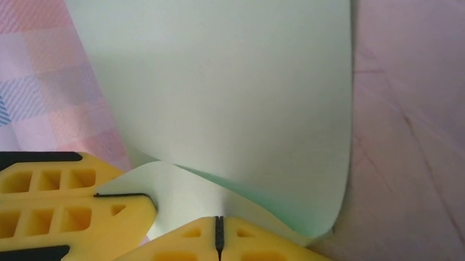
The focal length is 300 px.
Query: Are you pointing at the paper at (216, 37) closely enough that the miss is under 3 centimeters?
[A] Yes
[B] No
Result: [B]
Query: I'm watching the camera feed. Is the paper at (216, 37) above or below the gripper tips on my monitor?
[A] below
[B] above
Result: [B]
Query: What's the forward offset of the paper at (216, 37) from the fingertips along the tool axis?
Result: 0.8 centimeters.
